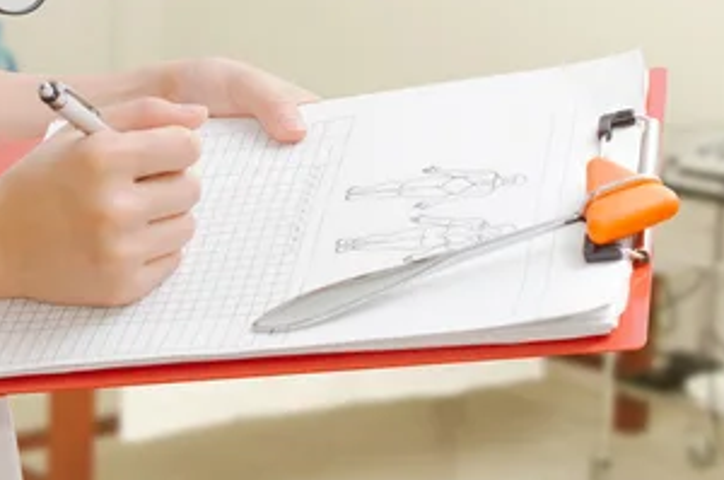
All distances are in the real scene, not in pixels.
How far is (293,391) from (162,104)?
186cm

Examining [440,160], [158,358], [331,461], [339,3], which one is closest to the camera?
[158,358]

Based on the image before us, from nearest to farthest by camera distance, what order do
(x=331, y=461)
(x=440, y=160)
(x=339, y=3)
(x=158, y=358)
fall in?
1. (x=158, y=358)
2. (x=440, y=160)
3. (x=331, y=461)
4. (x=339, y=3)

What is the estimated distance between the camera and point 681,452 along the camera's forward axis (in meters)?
2.86

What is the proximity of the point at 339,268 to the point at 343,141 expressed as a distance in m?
0.15

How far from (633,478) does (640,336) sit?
2.20m

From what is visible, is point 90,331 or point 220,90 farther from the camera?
point 220,90

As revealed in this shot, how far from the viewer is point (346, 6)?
3.19 meters

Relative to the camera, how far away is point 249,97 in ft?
2.88

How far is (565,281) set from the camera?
2.15ft

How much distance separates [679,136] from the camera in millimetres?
2712

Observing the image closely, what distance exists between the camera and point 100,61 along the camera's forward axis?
3.26 m

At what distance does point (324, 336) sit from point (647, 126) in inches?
10.3

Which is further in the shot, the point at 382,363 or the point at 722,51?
the point at 722,51

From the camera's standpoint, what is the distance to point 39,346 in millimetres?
663

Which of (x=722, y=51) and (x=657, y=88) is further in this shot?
(x=722, y=51)

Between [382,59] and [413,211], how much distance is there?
2423 millimetres

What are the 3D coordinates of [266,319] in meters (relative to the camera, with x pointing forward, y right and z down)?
(0.66, -0.04, 0.03)

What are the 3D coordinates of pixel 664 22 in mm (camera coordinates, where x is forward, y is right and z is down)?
(2826, 552, -398)

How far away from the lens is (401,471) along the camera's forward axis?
2.70 meters

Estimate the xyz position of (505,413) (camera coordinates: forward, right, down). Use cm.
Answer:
(299, 27, 33)

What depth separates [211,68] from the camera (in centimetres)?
91

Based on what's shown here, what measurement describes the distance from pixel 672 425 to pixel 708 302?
240mm
